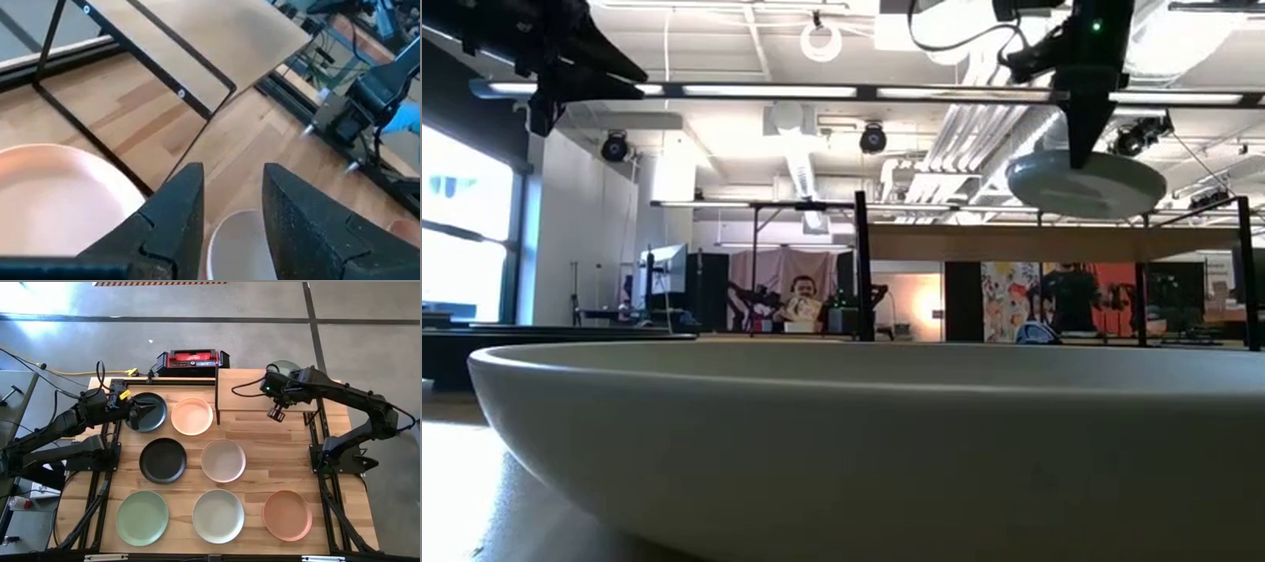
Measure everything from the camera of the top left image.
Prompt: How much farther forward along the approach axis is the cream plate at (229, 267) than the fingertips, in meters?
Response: 0.25 m

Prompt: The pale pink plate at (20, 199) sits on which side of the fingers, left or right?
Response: left

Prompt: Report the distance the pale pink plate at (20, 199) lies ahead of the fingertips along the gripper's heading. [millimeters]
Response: 218 mm

